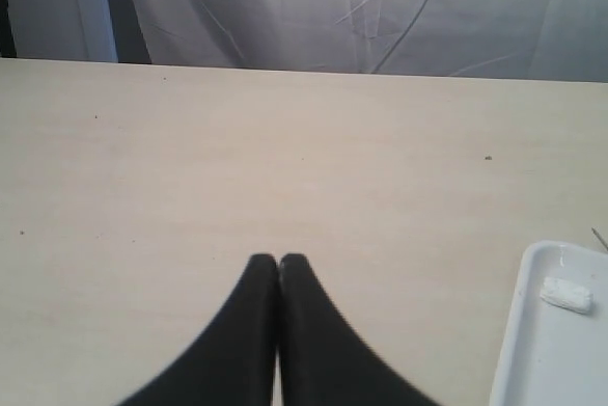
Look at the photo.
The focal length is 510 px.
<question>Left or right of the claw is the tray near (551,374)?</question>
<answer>right</answer>
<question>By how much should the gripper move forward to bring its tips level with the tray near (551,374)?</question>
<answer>13.1 centimetres</answer>
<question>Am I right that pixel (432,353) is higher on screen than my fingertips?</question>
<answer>no</answer>
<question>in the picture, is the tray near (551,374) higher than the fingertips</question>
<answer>no</answer>
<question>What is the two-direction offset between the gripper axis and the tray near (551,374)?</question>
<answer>right: 15.6 centimetres / down: 15.0 centimetres</answer>
